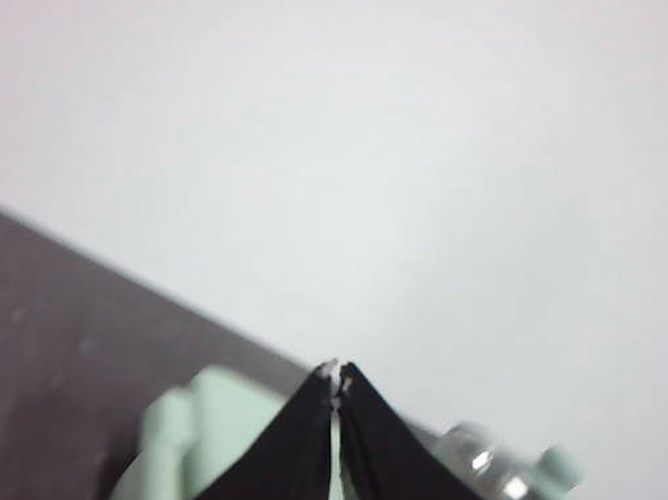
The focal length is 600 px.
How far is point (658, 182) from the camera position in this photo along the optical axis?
0.912 metres

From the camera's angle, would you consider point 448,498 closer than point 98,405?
Yes

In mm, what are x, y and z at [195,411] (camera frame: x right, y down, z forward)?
(-91, 106, 395)

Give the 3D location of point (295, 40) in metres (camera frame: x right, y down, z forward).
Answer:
(-0.045, -0.248, 0.701)

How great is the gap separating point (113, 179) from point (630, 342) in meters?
0.853

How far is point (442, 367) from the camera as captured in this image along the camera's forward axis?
3.052 feet

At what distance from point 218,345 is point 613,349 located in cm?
67.2

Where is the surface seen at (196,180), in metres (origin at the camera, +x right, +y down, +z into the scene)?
(-0.167, -0.084, 0.728)

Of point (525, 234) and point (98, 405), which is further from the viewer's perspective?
point (525, 234)

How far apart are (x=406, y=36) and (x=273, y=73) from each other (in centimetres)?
17.2

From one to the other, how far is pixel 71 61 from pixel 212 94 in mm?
152

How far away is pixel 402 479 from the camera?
3.09 inches

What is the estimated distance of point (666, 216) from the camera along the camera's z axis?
3.080 ft

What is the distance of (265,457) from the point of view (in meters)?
0.085

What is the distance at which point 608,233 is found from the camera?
0.920 metres

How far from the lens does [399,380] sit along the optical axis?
918 millimetres

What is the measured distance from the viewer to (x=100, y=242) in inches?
28.43

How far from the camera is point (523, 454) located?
104.2 cm

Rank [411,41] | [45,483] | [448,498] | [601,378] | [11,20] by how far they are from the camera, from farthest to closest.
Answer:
[601,378], [411,41], [11,20], [45,483], [448,498]

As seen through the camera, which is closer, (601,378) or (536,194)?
(536,194)

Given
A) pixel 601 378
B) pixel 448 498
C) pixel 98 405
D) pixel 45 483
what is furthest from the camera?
pixel 601 378

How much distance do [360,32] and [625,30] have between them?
37.4 centimetres

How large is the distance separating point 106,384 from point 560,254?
68.0 cm
